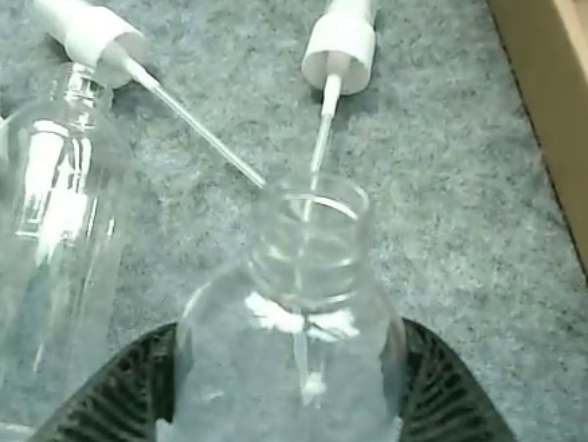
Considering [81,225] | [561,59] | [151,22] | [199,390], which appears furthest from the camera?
[151,22]

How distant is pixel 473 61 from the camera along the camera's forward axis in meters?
0.213

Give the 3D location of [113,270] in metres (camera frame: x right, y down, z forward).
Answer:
(-0.057, 0.016, 0.190)

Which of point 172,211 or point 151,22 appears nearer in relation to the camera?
point 172,211

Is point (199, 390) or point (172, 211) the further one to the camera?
point (172, 211)

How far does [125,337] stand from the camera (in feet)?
0.597

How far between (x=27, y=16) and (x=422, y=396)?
0.204 m

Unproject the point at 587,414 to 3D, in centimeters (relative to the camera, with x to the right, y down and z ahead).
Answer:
(8.1, 5.3, 16.8)

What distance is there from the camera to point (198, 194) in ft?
0.648

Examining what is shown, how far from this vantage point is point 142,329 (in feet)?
0.599

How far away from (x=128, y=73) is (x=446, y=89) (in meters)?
0.109

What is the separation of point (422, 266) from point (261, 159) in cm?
6.3

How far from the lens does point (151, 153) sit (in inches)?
8.04

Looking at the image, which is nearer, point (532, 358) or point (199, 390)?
point (199, 390)

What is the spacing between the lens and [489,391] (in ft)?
0.561

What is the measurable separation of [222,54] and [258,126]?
3.4 cm

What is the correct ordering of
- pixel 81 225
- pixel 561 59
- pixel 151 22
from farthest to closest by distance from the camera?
pixel 151 22
pixel 81 225
pixel 561 59

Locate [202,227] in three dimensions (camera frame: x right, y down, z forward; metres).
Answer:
(-0.029, 0.002, 0.193)

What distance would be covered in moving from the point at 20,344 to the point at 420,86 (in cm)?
15.4

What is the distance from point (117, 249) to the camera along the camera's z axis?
19.2cm

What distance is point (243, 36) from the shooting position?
0.726 ft

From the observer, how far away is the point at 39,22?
21.7 cm

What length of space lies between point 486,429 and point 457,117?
0.132 metres
